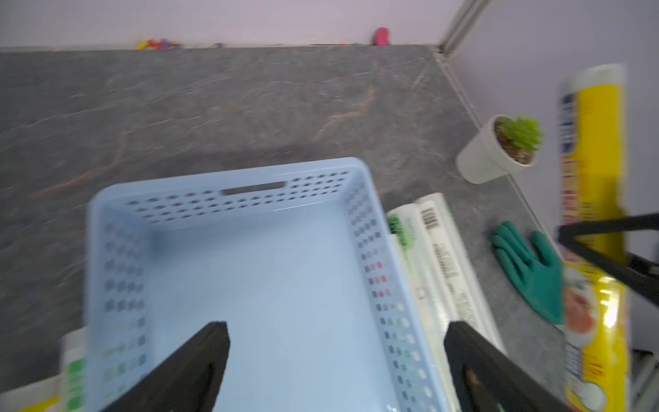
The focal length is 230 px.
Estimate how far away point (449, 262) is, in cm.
31.2
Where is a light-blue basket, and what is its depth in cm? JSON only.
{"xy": [264, 248], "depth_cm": 28.9}
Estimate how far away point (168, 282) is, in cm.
24.8
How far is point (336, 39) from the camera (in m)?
0.486
